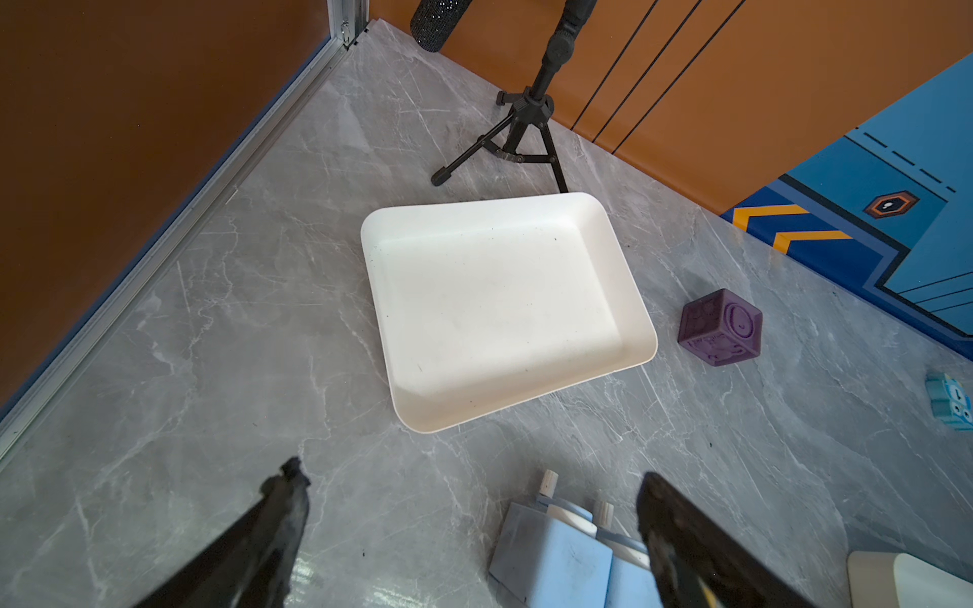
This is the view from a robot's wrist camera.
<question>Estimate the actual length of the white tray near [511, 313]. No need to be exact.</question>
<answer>about 27 cm</answer>
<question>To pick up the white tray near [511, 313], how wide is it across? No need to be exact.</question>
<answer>about 19 cm</answer>
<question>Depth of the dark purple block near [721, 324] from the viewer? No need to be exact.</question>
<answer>about 37 cm</answer>
